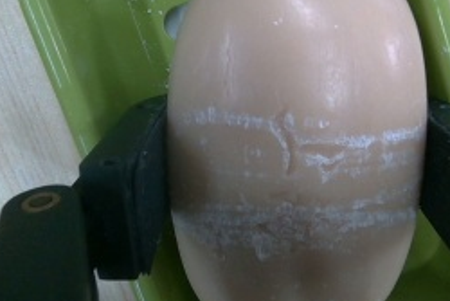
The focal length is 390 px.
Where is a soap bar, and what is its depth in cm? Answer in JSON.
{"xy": [297, 105], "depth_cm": 7.1}
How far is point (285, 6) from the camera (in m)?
0.07
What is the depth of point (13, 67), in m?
0.12
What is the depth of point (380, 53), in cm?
7.3
